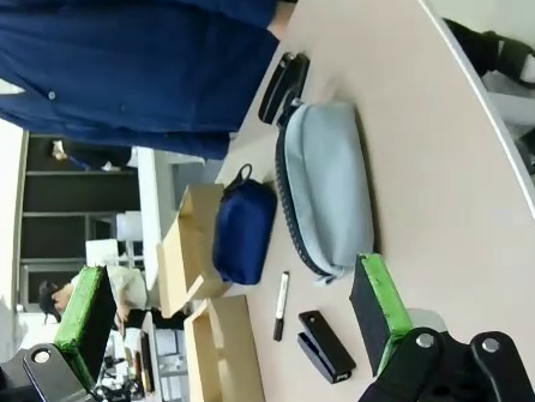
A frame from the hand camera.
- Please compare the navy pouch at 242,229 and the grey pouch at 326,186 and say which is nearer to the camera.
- the grey pouch
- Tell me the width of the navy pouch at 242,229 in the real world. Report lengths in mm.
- 101mm
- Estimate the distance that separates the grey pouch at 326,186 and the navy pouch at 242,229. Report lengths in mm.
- 303mm
